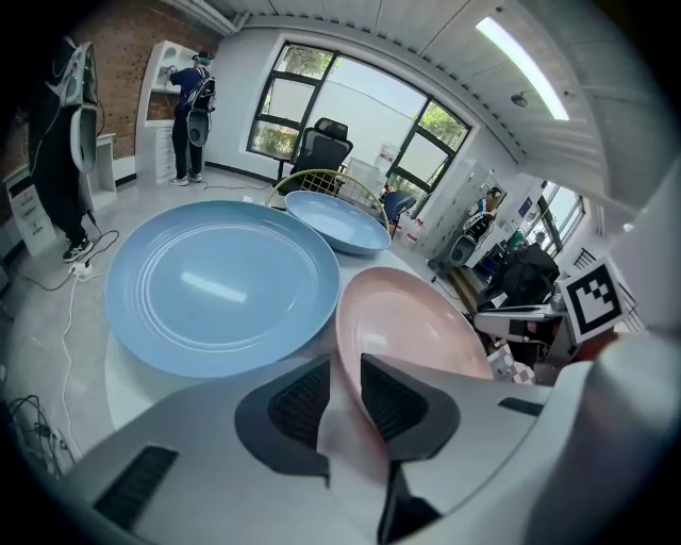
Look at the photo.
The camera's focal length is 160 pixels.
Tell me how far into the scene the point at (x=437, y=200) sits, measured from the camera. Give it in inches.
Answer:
94.4 in.
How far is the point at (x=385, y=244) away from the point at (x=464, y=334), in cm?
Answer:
25.1 cm.
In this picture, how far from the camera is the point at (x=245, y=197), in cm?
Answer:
170.2 cm.
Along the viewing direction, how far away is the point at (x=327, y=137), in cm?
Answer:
130.4 cm.
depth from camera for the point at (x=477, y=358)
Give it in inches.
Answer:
6.0 in.
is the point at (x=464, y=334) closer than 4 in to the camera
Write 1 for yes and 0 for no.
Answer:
0
